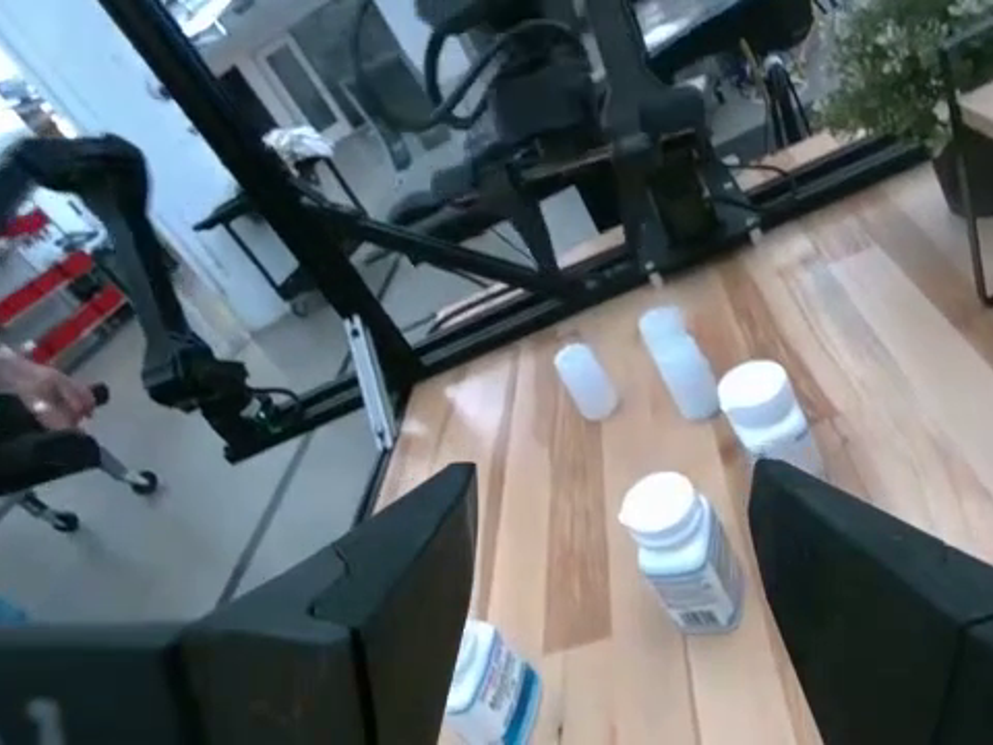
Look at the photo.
Query: Sanity check: how long is the small white-capped bottle at [691, 570] really? (Unit: cm) Answer in a sentence.
Result: A ruler laid along the small white-capped bottle at [691, 570] would read about 9.3 centimeters.
Query: In the real world, how wide is the small white-capped bottle at [691, 570]? (Unit: cm) Answer in a sentence.
Result: The estimated width of the small white-capped bottle at [691, 570] is 4.9 centimeters.
Query: From where this photo was taken, how far away is the small white-capped bottle at [691, 570]? (Unit: cm) Answer in a sentence.
Result: In camera coordinates, the small white-capped bottle at [691, 570] has a depth of 33.8 centimeters.
Query: Estimate depth: the tiny bottle at [756, 392]. (Unit: cm) Answer in a sentence.
Result: Looking through the camera, the tiny bottle at [756, 392] is about 37.5 centimeters away.
